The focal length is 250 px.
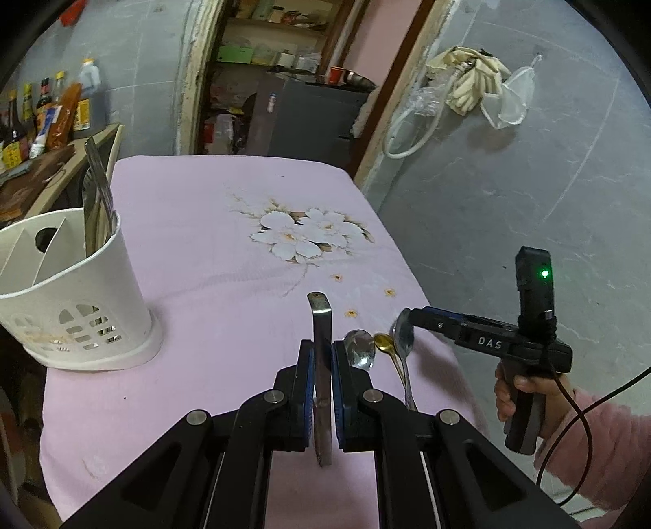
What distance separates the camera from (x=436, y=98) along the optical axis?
577 mm

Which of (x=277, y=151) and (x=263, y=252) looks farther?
(x=277, y=151)

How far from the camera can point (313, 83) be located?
870mm

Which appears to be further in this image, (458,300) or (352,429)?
(458,300)

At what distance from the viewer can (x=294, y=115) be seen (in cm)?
96.8

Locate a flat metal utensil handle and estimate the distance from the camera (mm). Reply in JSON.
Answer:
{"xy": [322, 346], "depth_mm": 114}

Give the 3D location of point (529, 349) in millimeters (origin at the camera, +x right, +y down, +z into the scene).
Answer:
(173, 55, 150)

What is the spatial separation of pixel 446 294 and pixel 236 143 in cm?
159.5

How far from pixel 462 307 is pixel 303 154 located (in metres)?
1.026

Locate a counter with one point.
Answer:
(62,178)

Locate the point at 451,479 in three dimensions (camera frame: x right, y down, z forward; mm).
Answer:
(34, 51, 44)

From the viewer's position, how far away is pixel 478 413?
24.1 cm

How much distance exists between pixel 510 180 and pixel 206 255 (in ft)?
2.500

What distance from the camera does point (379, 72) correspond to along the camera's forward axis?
97.2cm

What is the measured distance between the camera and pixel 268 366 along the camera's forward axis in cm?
21.4

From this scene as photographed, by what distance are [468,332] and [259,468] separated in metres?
0.196

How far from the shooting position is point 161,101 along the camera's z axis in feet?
1.559

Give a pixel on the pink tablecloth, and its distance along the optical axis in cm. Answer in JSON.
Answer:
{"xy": [195, 252], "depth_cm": 27.0}

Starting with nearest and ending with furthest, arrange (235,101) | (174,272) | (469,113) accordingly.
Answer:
(174,272), (469,113), (235,101)

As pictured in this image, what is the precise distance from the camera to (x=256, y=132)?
48.05 inches

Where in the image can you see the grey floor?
[529,183]

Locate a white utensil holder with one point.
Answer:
[69, 293]
